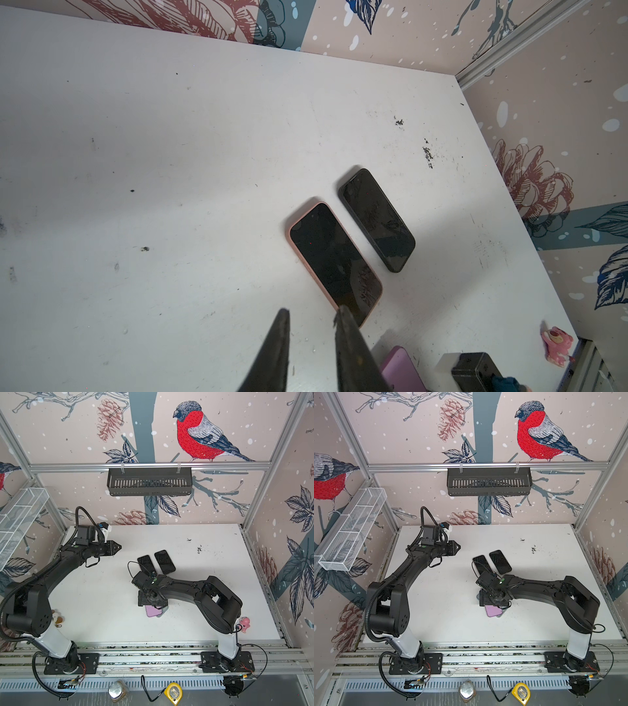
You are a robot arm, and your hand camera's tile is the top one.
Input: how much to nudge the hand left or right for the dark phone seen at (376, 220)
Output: 104 mm right
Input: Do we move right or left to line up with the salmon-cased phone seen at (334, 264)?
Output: right
